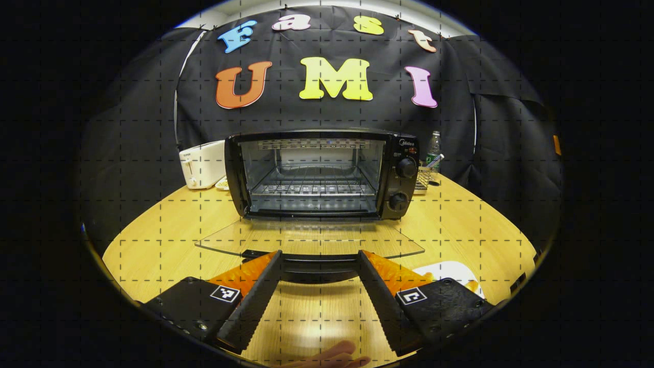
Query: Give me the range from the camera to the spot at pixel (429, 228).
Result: Approximately 26.7 cm
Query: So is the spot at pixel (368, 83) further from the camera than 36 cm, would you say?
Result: Yep
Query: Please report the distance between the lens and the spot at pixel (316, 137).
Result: Approximately 22.6 cm
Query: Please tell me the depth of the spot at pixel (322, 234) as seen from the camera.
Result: Approximately 27.2 cm
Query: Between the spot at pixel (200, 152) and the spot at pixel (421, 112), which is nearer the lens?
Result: The spot at pixel (200, 152)
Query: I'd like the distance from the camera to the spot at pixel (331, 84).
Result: Approximately 59.8 cm
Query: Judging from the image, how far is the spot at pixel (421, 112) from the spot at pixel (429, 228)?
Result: Approximately 68.5 cm
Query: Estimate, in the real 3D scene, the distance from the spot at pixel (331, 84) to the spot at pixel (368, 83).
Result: Approximately 16.7 cm
